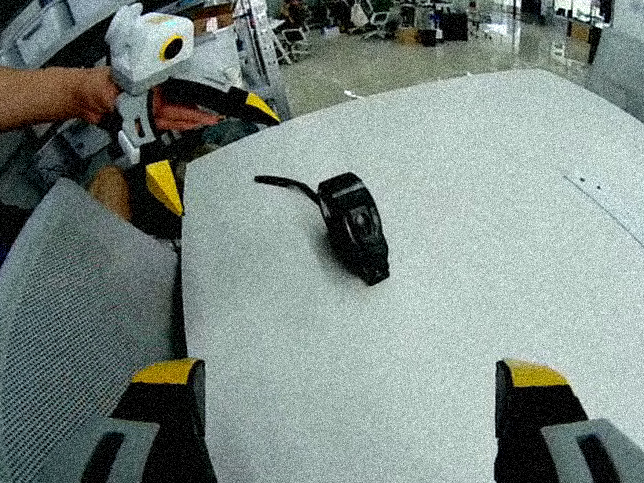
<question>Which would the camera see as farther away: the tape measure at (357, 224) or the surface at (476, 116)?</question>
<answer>Given the tape measure at (357, 224) and the surface at (476, 116), the farther one from the lens is the surface at (476, 116).</answer>
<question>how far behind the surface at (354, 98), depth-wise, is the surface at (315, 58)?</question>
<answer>The surface at (315, 58) is farther from the camera than the surface at (354, 98) by 135.9 cm.</answer>
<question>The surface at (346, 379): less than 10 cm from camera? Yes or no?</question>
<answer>No.</answer>
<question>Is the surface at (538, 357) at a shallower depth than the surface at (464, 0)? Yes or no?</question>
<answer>Yes.</answer>
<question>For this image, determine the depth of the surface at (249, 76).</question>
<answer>The surface at (249, 76) has a depth from the camera of 112.3 cm.</answer>
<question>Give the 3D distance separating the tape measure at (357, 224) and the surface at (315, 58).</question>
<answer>The tape measure at (357, 224) and the surface at (315, 58) sit about 465.2 cm from each other.</answer>
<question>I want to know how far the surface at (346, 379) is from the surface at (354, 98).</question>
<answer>In the real scene, the surface at (346, 379) and the surface at (354, 98) are separated by 280.6 cm, point to point.</answer>
